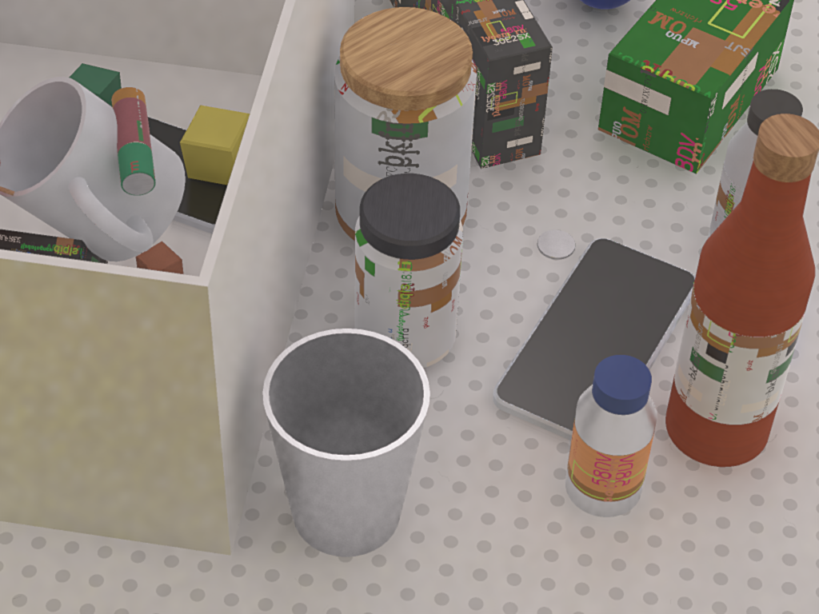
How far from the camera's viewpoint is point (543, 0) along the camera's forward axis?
1308 millimetres

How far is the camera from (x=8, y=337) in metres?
0.885

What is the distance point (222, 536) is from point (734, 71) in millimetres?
446

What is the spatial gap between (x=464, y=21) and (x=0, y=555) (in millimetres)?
432

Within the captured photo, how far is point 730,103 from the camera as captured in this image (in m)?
1.194

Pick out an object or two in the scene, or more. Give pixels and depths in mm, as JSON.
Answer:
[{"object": "phone", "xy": [591, 329], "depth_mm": 1099}, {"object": "coin", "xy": [556, 245], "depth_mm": 1152}]

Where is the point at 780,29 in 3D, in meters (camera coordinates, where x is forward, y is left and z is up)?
(1.221, -0.245, 0.184)

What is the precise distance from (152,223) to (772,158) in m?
0.341

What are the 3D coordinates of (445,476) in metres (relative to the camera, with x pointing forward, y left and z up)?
(1.037, -0.020, -0.095)

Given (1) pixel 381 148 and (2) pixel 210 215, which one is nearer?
(1) pixel 381 148

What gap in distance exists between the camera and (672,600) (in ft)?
3.241

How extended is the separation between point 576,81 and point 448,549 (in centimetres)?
38.9

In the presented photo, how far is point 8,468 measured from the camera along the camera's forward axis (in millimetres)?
969

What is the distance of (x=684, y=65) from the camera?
3.823 ft

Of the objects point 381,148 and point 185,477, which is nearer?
point 185,477

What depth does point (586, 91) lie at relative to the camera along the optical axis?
1.247 metres

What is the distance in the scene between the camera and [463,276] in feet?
3.726
